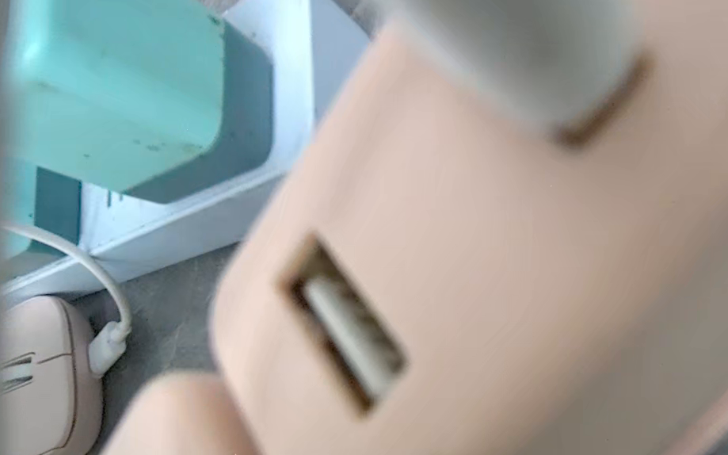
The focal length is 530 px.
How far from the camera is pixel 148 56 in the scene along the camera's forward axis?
97mm

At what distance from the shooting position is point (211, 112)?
0.344 feet

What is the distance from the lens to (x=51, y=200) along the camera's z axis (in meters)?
0.16

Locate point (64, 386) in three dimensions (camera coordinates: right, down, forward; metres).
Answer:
(-0.101, 0.051, 0.179)

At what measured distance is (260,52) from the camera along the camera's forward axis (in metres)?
0.12

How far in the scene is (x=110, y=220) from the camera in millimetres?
156

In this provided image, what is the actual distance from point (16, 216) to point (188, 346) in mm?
57

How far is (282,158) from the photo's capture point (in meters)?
0.12

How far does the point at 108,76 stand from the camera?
0.09 m

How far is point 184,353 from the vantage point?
0.17 m

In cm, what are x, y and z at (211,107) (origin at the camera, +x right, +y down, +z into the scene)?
(-2.8, -2.0, 10.5)

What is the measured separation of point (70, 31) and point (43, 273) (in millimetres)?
118

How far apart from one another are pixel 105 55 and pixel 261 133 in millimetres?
32

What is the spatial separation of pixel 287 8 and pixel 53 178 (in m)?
0.09

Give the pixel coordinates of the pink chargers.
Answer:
[467,253]
